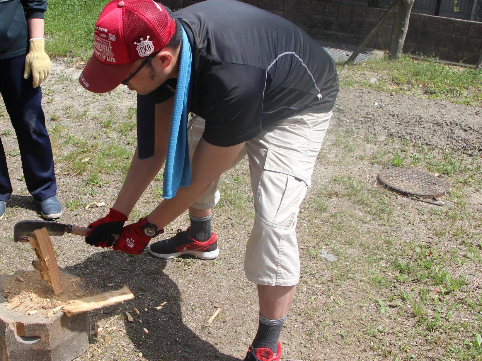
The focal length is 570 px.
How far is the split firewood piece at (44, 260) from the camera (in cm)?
258.6
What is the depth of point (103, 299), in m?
2.586
